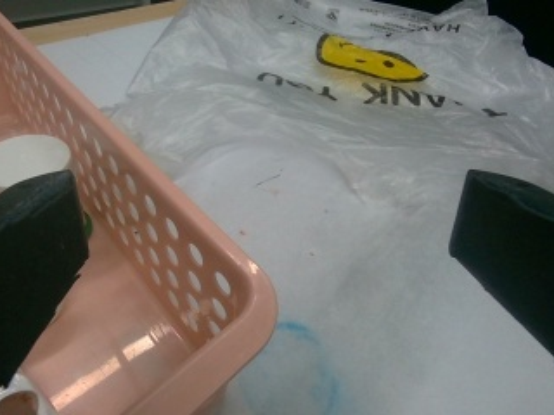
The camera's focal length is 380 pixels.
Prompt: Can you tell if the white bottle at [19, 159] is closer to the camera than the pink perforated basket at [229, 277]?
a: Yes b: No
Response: b

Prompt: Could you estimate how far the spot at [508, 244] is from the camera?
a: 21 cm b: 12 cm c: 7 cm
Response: c

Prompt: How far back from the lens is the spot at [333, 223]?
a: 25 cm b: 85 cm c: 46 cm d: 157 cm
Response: a

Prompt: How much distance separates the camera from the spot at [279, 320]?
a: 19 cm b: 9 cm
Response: a

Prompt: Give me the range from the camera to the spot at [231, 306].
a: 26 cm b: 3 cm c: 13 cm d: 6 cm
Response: c

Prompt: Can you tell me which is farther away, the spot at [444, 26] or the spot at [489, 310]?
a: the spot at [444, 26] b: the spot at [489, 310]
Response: a

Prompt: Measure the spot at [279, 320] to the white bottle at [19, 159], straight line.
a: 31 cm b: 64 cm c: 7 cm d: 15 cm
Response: d

